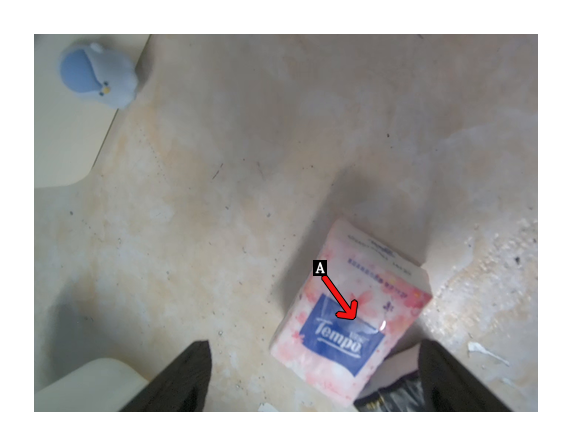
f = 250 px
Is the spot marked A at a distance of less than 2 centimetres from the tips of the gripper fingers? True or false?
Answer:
False
